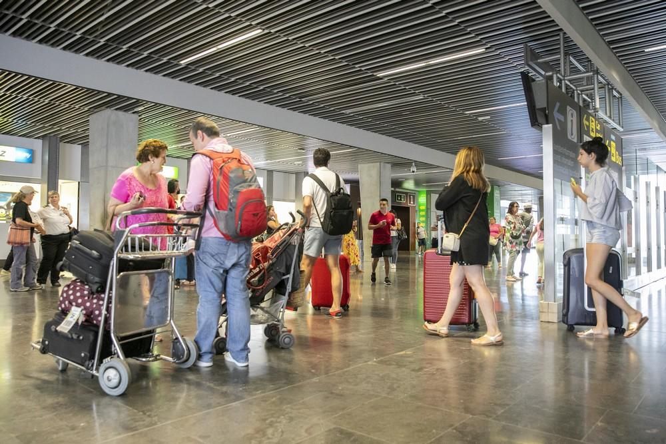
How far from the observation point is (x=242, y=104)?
34.5 ft

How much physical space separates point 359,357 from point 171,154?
1515cm

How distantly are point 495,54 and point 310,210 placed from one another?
183 inches

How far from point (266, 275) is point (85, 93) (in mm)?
7246

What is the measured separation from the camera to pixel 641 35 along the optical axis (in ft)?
22.7

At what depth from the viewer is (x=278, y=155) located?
16.8 meters

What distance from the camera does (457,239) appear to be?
4.08 m

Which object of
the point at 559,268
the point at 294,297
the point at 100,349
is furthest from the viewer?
the point at 559,268

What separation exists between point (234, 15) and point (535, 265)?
41.3ft

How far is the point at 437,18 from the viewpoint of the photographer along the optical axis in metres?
6.61

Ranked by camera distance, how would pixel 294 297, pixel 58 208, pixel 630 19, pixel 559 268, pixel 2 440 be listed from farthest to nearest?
pixel 58 208
pixel 630 19
pixel 559 268
pixel 294 297
pixel 2 440

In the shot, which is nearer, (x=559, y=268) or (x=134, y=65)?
(x=559, y=268)

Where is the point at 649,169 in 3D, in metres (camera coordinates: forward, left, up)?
(10.77, -6.55, 1.09)

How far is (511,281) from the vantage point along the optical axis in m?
9.85

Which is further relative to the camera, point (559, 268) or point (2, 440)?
point (559, 268)

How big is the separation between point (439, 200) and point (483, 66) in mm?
5141

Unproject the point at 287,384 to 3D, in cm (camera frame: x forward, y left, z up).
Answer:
(290, 25, -91)

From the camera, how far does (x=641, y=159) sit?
33.9 ft

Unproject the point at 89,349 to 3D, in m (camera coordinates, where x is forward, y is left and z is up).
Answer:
(2.81, 1.32, -0.69)

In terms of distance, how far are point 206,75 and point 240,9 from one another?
2.86 metres

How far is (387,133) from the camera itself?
14.5 meters

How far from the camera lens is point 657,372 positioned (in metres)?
3.26

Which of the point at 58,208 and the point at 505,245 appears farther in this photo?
the point at 505,245
